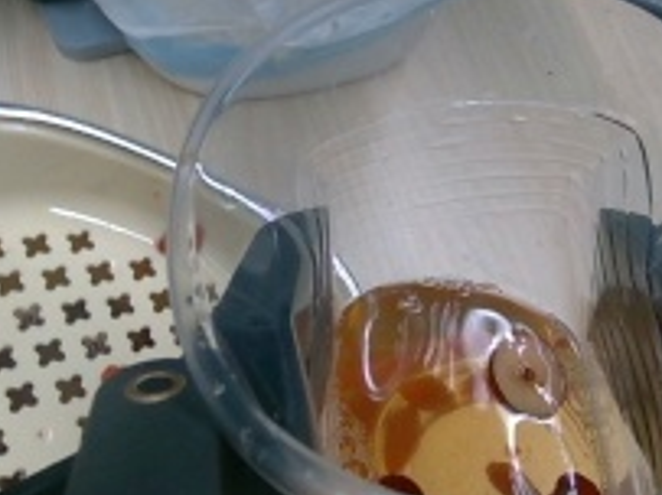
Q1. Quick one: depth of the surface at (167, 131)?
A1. 13.8 in

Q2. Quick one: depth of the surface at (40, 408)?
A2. 7.2 in

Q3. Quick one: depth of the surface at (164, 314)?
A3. 8.0 in

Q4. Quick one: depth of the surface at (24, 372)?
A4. 7.3 in

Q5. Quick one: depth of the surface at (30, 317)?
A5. 7.6 in

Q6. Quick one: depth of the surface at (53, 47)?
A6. 14.0 in

